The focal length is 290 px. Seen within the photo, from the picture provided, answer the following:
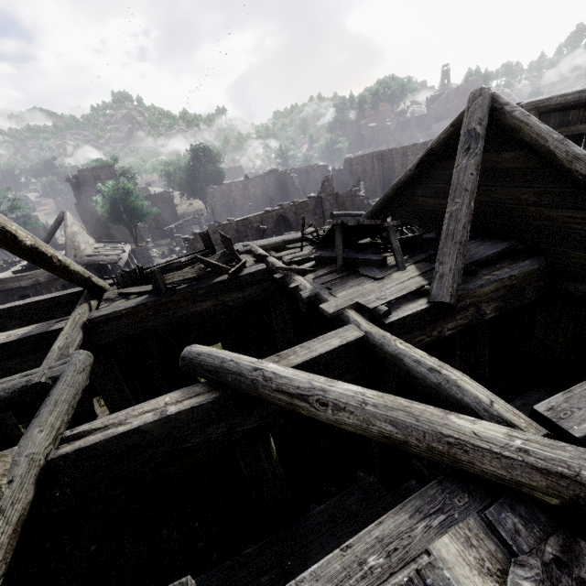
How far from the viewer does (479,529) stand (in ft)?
6.89

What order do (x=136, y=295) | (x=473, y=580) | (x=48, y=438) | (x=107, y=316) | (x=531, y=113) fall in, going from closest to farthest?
1. (x=473, y=580)
2. (x=48, y=438)
3. (x=107, y=316)
4. (x=136, y=295)
5. (x=531, y=113)

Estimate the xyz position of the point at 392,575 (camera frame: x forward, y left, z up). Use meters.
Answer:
(1.94, -0.66, -1.87)

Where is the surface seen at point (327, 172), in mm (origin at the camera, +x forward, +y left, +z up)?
(45250, -5303, 18595)

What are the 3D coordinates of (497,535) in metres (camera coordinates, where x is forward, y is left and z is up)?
(2.07, -1.44, -1.71)

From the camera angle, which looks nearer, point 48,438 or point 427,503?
point 427,503

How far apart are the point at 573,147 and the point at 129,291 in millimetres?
9531

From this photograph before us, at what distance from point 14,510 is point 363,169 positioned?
43.9 meters

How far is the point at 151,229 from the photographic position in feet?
139

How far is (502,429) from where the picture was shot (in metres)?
2.34

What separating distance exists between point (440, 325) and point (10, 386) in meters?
7.10

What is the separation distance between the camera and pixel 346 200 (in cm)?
3047

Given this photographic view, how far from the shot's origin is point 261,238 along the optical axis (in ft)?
66.8

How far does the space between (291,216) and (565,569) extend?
74.9 feet

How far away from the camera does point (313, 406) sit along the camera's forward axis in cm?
304

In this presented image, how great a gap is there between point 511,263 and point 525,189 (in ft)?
5.06

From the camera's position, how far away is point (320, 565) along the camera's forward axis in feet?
6.82

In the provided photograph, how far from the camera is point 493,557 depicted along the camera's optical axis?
1976 mm

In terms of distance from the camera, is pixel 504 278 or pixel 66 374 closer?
pixel 66 374

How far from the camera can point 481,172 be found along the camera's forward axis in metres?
6.72

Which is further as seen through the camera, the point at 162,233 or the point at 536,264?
the point at 162,233

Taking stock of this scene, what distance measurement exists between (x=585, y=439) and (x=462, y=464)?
131 centimetres

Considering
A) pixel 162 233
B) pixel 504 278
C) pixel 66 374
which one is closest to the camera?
pixel 66 374
